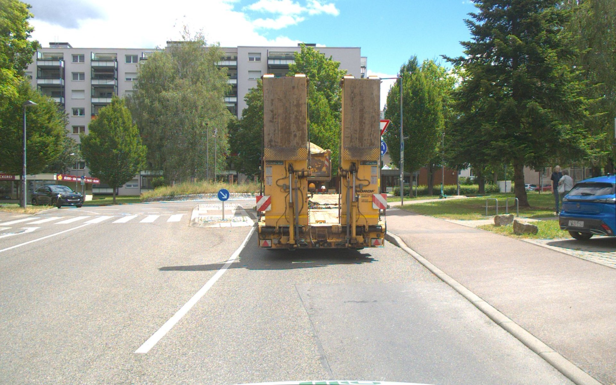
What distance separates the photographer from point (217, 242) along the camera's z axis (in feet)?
43.9

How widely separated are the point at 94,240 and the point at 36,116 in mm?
19071

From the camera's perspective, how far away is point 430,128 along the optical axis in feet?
124

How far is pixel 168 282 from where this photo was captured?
7.99m

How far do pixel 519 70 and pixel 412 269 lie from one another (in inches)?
613

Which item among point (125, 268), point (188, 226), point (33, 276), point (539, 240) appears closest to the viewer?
point (33, 276)

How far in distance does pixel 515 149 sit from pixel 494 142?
1619 mm

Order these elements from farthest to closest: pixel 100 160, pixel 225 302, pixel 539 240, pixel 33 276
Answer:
1. pixel 100 160
2. pixel 539 240
3. pixel 33 276
4. pixel 225 302

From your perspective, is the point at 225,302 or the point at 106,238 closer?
the point at 225,302

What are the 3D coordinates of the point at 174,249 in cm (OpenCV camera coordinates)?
(-318, 132, 1191)

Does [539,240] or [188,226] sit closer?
[539,240]

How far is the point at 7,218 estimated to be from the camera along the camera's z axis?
21.7 m

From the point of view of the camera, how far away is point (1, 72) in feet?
72.5

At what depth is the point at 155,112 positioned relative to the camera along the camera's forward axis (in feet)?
204

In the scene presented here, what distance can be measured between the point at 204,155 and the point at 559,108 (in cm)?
4401

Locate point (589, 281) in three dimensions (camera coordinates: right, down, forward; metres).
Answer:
(4.00, 1.27, 7.49)

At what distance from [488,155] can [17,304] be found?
21.6 m

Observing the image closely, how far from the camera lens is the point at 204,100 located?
6526 centimetres

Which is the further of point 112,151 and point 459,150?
point 112,151

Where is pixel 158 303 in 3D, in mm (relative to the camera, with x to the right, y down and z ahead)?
(-1947, 1377, 6547)

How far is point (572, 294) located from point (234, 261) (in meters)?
5.99

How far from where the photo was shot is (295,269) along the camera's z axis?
30.3 feet

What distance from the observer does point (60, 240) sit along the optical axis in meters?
13.8
